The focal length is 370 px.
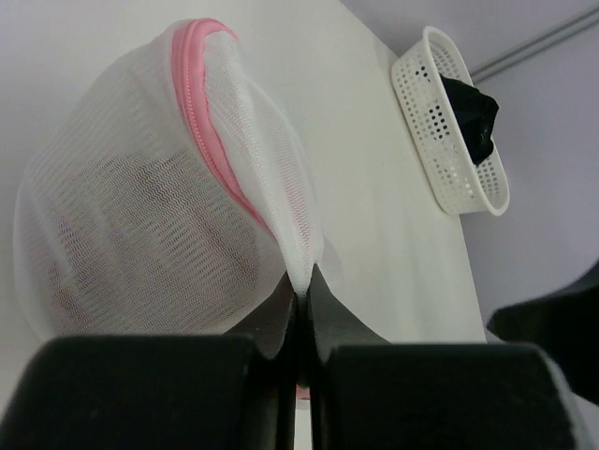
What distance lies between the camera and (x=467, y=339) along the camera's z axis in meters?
0.613

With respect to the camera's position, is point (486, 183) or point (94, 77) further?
point (486, 183)

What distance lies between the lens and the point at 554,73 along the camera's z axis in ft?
2.377

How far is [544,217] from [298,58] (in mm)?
567

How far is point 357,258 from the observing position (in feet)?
1.430

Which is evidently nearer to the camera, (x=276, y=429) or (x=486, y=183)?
(x=276, y=429)

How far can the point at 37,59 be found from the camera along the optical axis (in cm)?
23.3

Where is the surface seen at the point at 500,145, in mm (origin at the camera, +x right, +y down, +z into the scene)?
(418, -172, 778)

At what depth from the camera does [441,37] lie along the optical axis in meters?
0.682

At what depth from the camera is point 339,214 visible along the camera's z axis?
0.433m

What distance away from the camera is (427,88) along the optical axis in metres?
0.607

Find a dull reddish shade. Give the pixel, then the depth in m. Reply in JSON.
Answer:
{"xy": [195, 94], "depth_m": 0.109}

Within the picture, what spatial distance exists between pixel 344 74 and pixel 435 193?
0.272 metres

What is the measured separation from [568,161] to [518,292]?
0.869ft

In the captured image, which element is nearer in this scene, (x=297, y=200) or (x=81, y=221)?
(x=297, y=200)

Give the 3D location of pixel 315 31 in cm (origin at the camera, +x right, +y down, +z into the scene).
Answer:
(1.6, -27.2, 51.0)

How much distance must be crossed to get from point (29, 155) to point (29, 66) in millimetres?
61

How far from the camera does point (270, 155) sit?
0.114m
